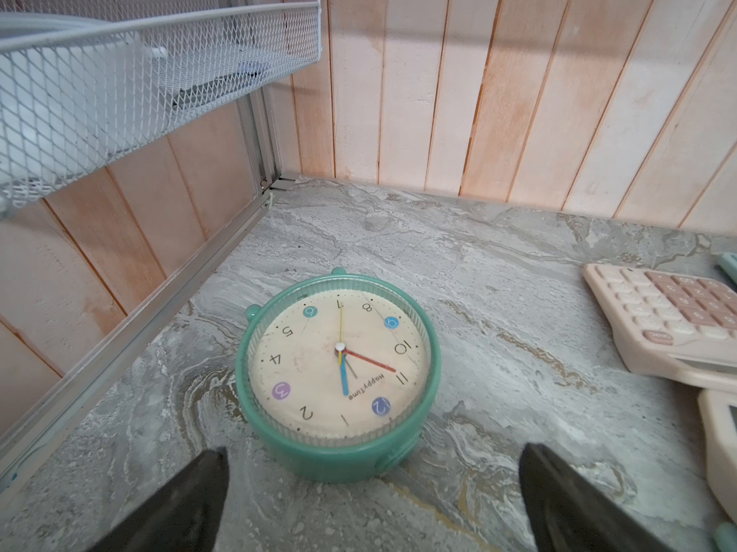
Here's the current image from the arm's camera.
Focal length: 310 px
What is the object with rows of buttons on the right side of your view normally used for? It is normally used for doing arithmetic calculations.
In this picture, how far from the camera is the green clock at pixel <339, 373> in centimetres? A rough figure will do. 17
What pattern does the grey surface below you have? It has a marble-like pattern of swirling grey, white and brownish veins.
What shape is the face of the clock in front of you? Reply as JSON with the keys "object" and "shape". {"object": "clock face", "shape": "round"}
